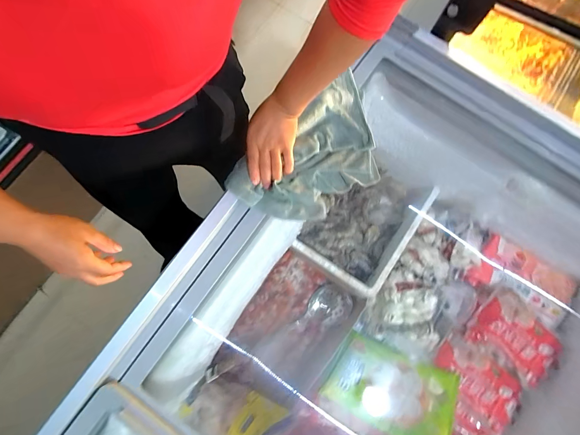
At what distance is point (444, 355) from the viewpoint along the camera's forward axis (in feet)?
2.47

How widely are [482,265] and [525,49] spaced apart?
57.9 centimetres

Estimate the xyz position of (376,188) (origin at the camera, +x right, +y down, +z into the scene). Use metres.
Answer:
(0.258, -0.087, 0.862)

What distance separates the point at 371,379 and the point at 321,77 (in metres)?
0.71

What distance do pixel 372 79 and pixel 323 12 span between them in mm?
262

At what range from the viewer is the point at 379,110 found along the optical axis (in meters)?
0.71

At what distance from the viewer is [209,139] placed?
0.46 m

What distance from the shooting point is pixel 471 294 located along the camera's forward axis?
0.72 m

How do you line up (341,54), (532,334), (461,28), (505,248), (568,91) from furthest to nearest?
(505,248) > (532,334) > (568,91) > (461,28) > (341,54)

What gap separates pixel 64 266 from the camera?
0.37m

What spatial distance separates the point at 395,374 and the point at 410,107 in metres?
0.66

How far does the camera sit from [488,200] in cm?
73.3

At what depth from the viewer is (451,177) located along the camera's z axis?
30.28 inches

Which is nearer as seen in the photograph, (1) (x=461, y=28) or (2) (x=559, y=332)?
(1) (x=461, y=28)

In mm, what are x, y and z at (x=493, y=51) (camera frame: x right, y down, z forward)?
(509, -417, 730)

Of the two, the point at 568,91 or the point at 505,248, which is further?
the point at 505,248

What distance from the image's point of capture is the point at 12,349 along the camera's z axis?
3.865 feet

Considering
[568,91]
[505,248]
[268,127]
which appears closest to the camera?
[268,127]

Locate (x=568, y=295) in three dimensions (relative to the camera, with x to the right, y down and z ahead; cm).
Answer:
(76.4, 21.5, 79.9)

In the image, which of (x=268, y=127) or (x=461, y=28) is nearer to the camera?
(x=268, y=127)

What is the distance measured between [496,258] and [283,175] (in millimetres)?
730

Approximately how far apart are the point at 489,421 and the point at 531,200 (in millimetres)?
545

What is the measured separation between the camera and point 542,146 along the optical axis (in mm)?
576
